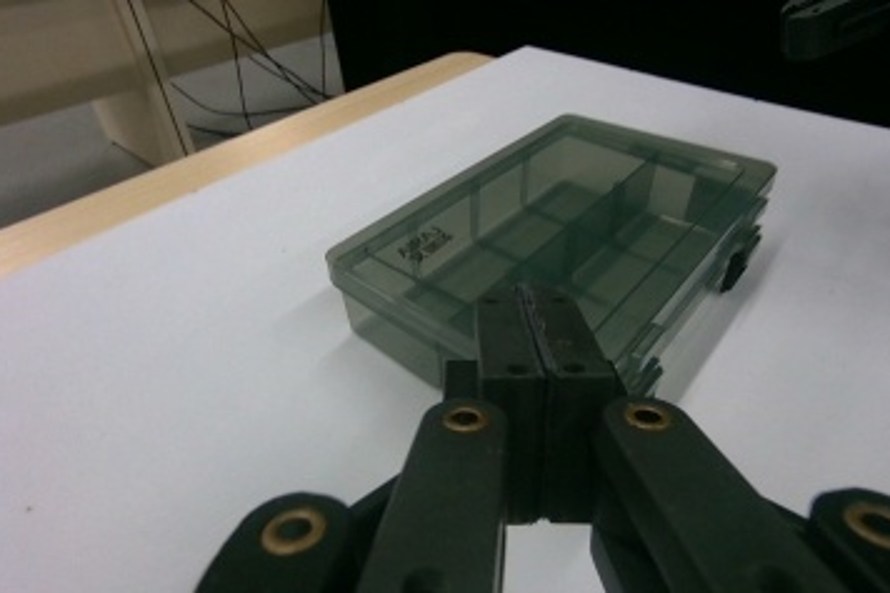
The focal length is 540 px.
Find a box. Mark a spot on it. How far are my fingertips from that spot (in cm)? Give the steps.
Where the fingertips would meet: pixel (524, 328), depth ≈ 11.4 cm
Box: pixel (608, 211), depth ≈ 29.5 cm
Forward = object depth - fingertip depth = 29.5 - 11.4 = 18.1 cm
Right of the fingertips ≈ 6.1 cm
Down from the fingertips ≈ -5.2 cm
Distance = √(forward² + right² + down²) = √(18.1² + 6.1² + (-5.2)²) = 19.8 cm
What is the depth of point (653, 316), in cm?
20.7
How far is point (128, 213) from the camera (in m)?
0.385
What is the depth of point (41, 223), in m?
0.375
